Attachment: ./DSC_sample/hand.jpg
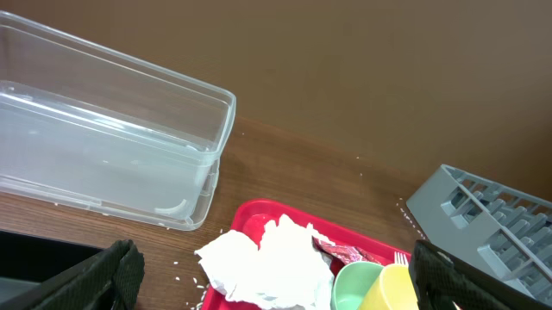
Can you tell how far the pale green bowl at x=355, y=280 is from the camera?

29.8 cm

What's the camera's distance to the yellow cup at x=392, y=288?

25.9 cm

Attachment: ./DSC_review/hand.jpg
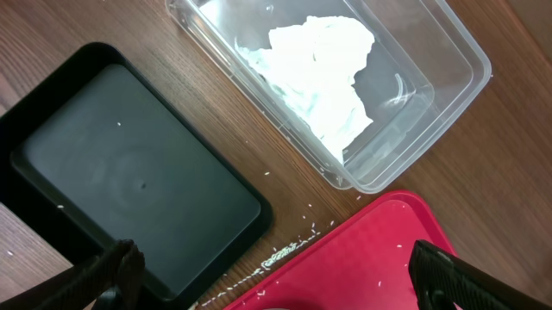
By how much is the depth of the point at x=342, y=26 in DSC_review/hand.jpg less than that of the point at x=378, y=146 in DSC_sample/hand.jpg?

33.3 cm

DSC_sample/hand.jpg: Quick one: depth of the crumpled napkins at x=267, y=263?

29.9 cm

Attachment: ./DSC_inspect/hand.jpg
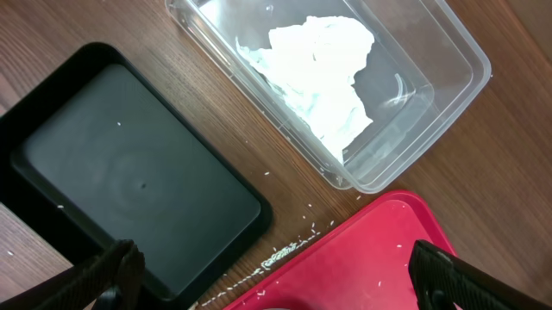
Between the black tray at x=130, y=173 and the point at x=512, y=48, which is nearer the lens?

the black tray at x=130, y=173

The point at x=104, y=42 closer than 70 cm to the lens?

yes

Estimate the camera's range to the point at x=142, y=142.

32.2 cm

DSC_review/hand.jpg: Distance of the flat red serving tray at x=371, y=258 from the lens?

36.6 cm

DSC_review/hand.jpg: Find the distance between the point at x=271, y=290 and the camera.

34.9 cm

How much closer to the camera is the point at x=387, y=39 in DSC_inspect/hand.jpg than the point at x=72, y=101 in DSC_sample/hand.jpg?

5.4 cm

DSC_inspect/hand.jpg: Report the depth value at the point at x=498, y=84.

39.1 cm

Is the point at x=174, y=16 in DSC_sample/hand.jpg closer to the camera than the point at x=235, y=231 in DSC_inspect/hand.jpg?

no

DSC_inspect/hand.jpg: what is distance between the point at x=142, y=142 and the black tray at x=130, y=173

3.8 cm

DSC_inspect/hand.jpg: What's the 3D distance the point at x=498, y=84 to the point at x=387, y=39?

18.3 cm

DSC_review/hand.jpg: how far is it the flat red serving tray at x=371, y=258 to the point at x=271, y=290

13.6 cm

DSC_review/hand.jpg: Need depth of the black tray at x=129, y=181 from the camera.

32.2 cm

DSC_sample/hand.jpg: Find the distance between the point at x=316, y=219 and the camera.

37.6 cm

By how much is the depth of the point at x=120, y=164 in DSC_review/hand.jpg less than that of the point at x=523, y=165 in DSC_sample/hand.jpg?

39.4 cm

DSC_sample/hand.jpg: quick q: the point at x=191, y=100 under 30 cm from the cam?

no

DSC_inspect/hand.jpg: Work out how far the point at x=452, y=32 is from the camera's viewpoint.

27.2 cm

